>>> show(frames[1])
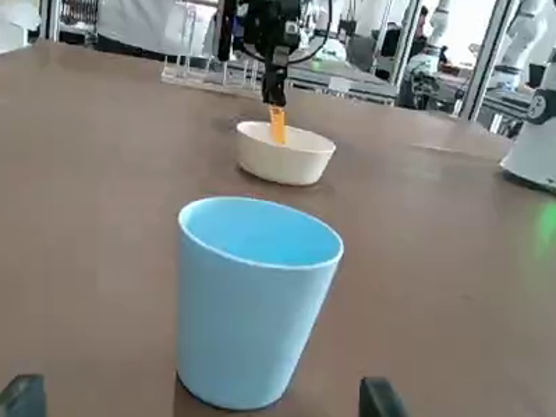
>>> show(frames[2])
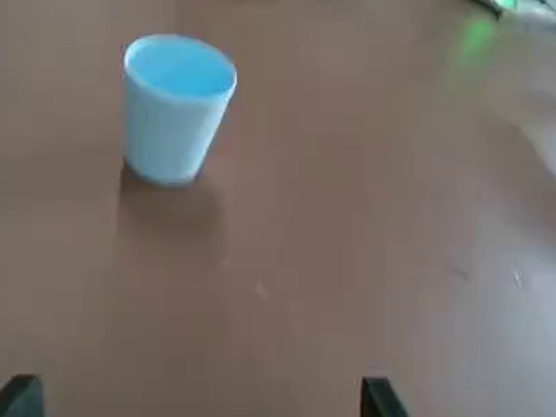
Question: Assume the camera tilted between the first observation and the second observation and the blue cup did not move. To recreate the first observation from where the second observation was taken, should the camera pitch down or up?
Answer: Up

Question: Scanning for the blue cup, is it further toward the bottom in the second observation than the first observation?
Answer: No

